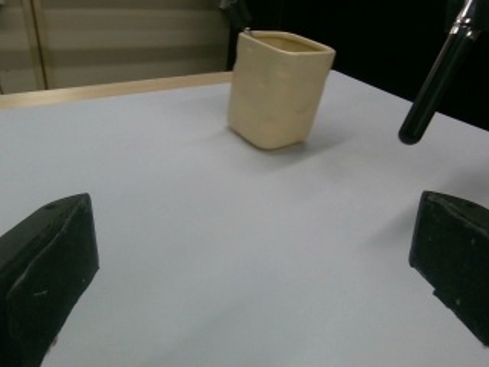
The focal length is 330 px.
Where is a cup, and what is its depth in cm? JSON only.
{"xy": [283, 61], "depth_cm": 30.9}
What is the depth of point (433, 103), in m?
0.232
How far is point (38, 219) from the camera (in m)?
0.070
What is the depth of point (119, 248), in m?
0.231
